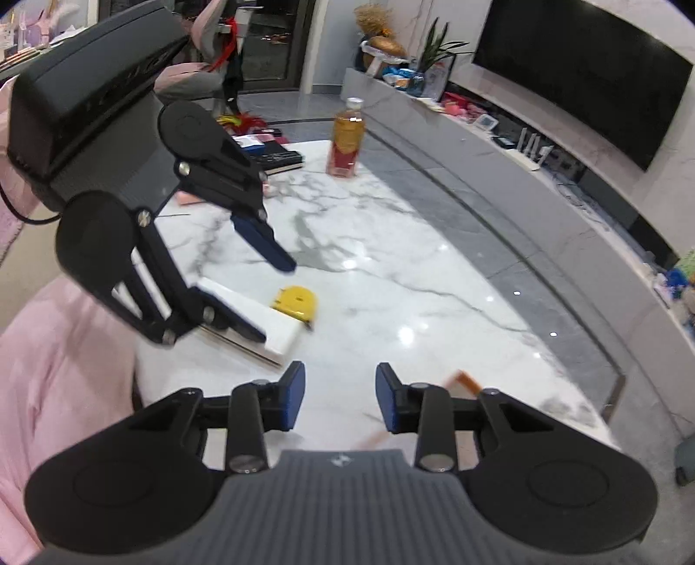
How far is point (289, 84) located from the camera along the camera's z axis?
256.9 centimetres

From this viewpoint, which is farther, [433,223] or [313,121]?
[313,121]

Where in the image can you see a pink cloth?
(52, 357)

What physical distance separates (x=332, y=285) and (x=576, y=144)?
175.3cm

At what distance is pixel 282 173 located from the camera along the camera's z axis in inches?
26.29

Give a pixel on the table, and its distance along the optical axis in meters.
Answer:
(391, 270), 0.526 meters

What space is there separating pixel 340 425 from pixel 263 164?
53.3cm

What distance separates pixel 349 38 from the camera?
2267mm

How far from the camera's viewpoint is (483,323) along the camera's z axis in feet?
1.60

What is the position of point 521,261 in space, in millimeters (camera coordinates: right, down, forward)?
(879, -162, 1372)

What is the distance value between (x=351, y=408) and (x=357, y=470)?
32.5 centimetres

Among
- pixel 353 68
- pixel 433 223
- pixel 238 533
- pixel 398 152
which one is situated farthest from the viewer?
pixel 353 68

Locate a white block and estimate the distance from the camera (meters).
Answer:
(261,315), 0.389 meters

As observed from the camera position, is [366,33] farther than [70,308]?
Yes

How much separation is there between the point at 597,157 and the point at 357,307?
1.73 metres

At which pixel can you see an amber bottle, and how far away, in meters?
(346, 139), 0.628 meters

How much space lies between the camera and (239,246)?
0.50 m

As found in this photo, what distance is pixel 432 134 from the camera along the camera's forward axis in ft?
6.11

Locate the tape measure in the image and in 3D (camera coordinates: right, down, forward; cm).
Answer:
[298, 302], at (-5.3, 0.9, 42.2)

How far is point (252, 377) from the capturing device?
1.189 ft

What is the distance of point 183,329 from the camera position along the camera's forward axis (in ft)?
0.56

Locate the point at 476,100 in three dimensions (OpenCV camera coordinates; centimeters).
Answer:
(92.7, -130.9, 174.5)
